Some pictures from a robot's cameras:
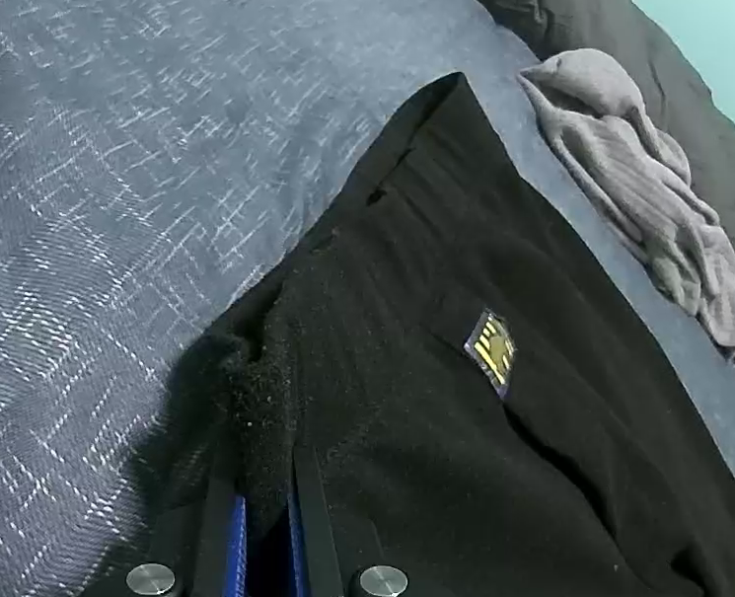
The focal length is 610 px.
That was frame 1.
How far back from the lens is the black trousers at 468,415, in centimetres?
20.1
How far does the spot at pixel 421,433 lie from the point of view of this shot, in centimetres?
18.0
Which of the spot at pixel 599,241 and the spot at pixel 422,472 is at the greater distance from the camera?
spot at pixel 599,241
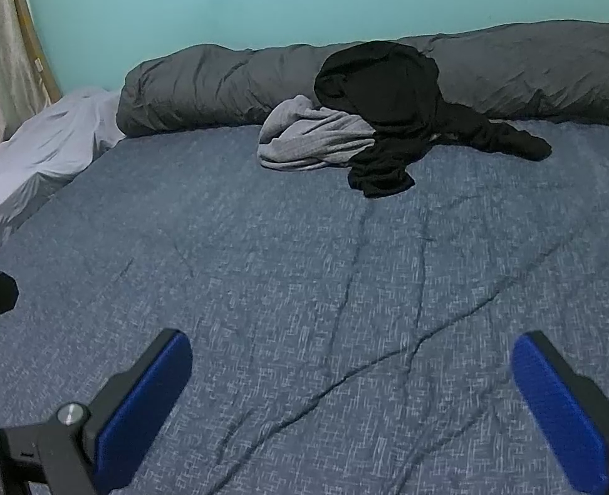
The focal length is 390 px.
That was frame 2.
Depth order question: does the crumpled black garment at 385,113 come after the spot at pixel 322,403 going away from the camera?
Yes.
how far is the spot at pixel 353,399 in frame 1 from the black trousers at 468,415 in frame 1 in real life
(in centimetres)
5.0
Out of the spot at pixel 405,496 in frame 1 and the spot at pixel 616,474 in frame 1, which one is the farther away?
spot at pixel 616,474 in frame 1
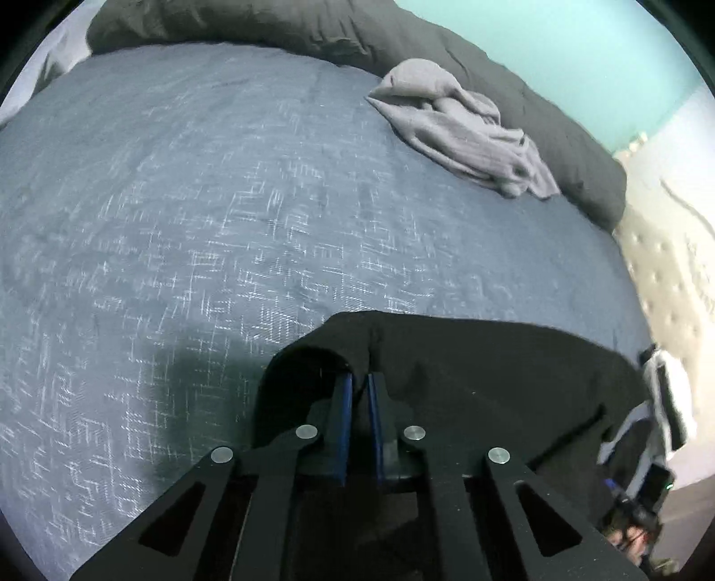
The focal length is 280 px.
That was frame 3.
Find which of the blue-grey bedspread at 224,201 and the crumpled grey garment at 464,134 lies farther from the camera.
crumpled grey garment
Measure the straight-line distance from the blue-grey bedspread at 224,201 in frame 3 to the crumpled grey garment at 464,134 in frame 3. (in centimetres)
32.3
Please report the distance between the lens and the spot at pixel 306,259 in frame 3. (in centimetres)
18.2
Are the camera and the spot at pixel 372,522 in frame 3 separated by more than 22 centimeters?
No.
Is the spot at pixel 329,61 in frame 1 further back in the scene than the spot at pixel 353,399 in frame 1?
Yes.
